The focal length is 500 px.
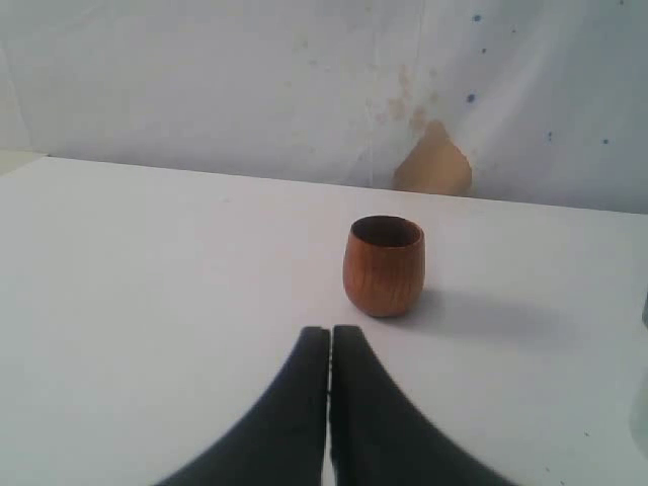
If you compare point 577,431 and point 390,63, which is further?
point 390,63

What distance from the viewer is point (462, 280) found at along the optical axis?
526 mm

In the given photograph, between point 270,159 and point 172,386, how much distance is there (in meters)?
0.466

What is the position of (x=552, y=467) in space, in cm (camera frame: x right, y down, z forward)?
(14.9, 15.9, 32.6)

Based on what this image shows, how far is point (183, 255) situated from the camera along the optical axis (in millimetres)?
553

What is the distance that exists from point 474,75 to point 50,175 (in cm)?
63.0

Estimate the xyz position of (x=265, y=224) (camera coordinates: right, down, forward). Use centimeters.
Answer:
(-7.2, 0.4, 63.2)

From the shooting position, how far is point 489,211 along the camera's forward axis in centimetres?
69.9

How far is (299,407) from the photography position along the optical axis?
80mm

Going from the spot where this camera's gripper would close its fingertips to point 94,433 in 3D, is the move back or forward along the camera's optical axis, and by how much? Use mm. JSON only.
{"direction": "forward", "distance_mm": 216}

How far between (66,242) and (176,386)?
0.283m

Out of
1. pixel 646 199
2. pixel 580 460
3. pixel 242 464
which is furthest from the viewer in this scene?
pixel 646 199

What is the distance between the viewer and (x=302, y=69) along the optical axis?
713 mm

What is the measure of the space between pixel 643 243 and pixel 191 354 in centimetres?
55.3

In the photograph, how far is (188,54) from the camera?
73.0cm

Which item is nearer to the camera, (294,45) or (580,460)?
(580,460)

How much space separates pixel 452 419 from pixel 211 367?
187 mm

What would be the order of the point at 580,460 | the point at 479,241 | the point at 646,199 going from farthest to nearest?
the point at 646,199
the point at 479,241
the point at 580,460

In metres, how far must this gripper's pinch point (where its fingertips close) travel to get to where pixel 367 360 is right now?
0.025

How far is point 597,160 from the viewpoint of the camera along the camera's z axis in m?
0.707

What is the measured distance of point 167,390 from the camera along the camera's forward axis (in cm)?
37.3

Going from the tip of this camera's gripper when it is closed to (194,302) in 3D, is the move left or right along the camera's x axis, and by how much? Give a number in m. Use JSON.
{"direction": "left", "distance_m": 0.123}

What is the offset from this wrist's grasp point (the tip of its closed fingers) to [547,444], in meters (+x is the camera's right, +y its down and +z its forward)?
(0.151, 0.120, 0.221)

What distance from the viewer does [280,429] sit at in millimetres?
73

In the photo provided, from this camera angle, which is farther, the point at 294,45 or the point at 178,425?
the point at 294,45

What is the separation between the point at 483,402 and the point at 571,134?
1.537ft

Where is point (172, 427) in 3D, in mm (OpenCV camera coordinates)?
(-102, 141, 343)
